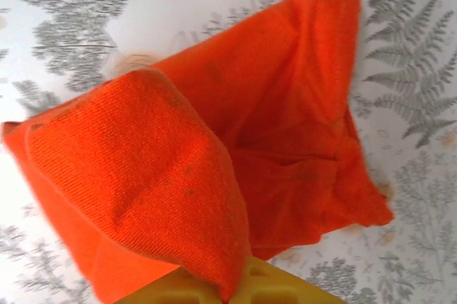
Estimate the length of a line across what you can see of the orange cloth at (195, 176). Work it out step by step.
Physical size ≈ 22.1 cm
Edge pixels: (61, 237), (346, 108)
Size in pixels = sqrt((346 - 61)^2 + (237 - 108)^2) = 313 px
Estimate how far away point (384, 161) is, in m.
0.273
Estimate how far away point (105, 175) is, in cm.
6.5
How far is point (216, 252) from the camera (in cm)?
7.1
